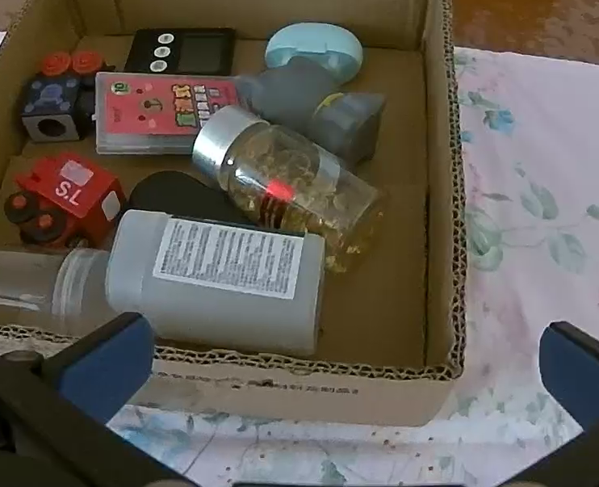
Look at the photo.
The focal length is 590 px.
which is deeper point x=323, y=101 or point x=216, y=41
point x=216, y=41

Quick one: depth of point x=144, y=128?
30.4 cm

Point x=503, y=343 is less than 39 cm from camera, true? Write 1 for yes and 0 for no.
1

